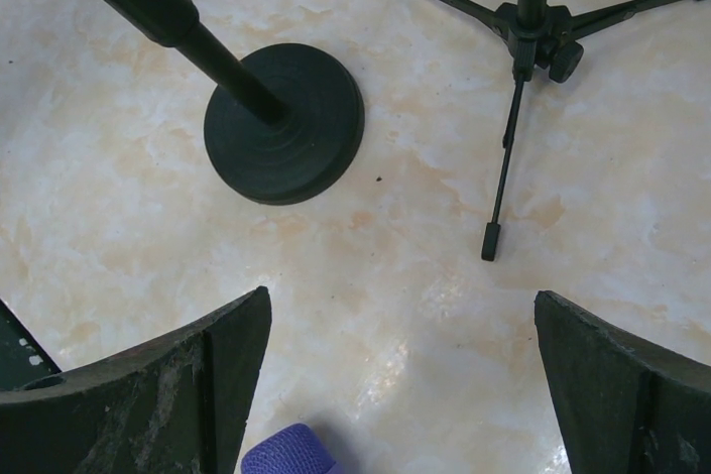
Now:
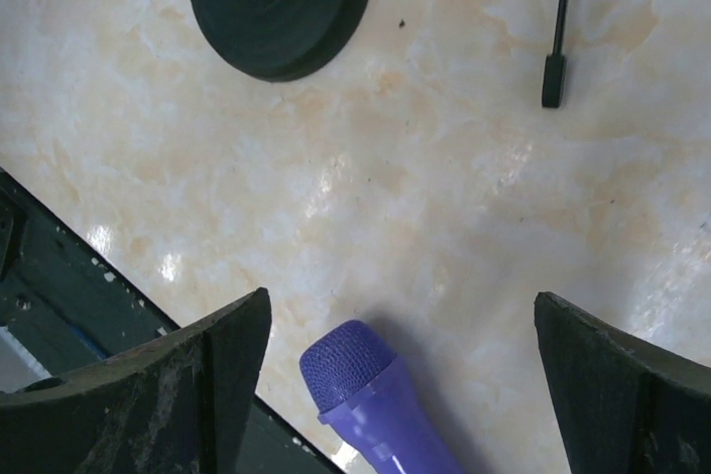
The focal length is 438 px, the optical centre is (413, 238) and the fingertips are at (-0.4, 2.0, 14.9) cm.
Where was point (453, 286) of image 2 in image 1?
[395, 400]
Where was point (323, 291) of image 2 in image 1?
[271, 395]
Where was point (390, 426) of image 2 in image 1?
out of view
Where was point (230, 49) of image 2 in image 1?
[231, 172]
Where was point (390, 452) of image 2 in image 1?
out of view
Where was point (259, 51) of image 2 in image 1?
[257, 179]
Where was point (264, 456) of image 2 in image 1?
out of view
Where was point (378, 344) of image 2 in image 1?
[321, 449]
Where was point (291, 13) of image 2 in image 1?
[291, 155]
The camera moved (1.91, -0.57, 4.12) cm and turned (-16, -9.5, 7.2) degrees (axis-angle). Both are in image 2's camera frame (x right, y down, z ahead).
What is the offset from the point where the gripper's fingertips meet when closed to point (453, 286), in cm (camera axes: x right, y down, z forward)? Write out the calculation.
Same point in image 1: (395, 400)
Lens distortion: small
Corrected for the turn = (395, 400) rotated by (16, 9.5, -7.2) degrees = (479, 268)
Parallax in x = 479 − 453 = 26 px
Pixels from centre = 479 − 413 = 66 px
Depth = (focal length × move right − pixels from centre × move ahead) / parallax = (438 × 1.91 − 66 × 4.12) / 26 = (836.58 − 271.92) / 26 = 564.66 / 26 = 21.7 cm
Right of the camera = (x − centre x) × depth / focal length = (453 − 413) × 21.7 / 438 = 2.0 cm
Down from the camera = (y − centre y) × depth / focal length = (286 − 238) × 21.7 / 438 = 2.4 cm
From the fingertips = (right, down, depth) − fingertips = (2.0, 2.4, 21.7) − (-0.4, 2.0, 14.9) = (2.4, 0.4, 6.8) cm
Is that point where the fingertips would close? no
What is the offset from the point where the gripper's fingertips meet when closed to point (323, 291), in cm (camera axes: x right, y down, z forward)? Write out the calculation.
Same point in image 1: (271, 395)
Lens distortion: small
Corrected for the turn = (271, 395) rotated by (16, 9.5, -7.2) degrees = (365, 274)
Parallax in x = 365 − 323 = 42 px
Pixels from centre = 365 − 413 = -48 px
Depth = (focal length × move right − pixels from centre × move ahead) / parallax = (438 × 1.91 − (-48) × 4.12) / 42 = (836.58 − (-197.76)) / 42 = 1034.34 / 42 = 24.6 cm
Right of the camera = (x − centre x) × depth / focal length = (323 − 413) × 24.6 / 438 = -5.1 cm
Down from the camera = (y − centre y) × depth / focal length = (291 − 238) × 24.6 / 438 = 3.0 cm
From the fingertips = (right, down, depth) − fingertips = (-5.1, 3.0, 24.6) − (-0.4, 2.0, 14.9) = (-4.7, 1.0, 9.7) cm
Is that point where the fingertips would close? no
